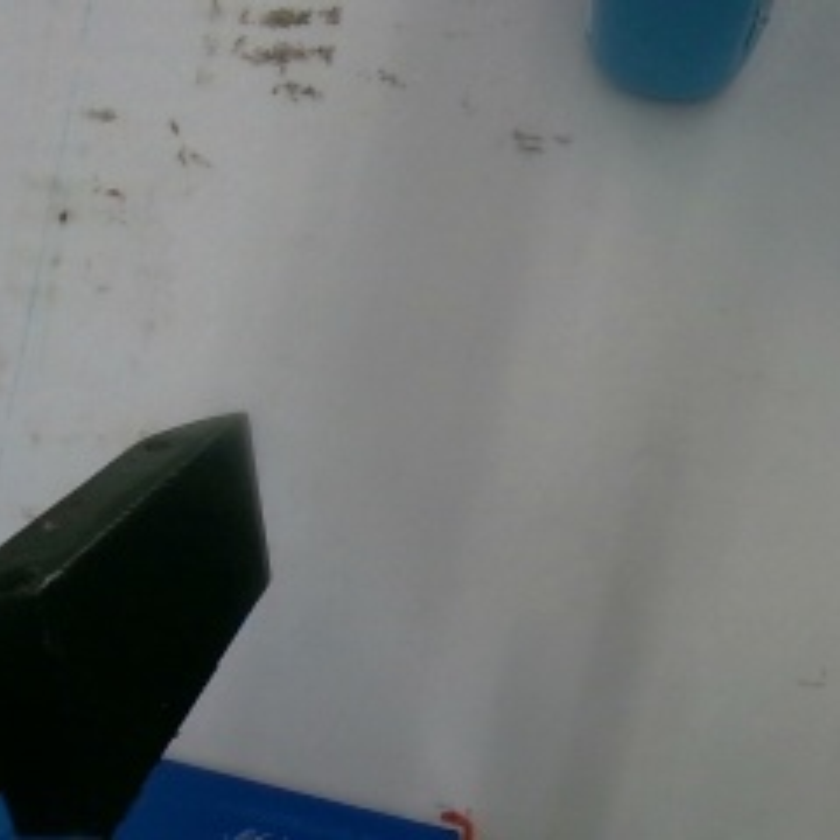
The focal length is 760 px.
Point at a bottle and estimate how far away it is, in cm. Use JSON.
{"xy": [673, 43], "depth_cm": 18.1}
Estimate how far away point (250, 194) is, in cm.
21.7
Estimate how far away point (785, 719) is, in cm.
20.1
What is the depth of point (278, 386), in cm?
21.4
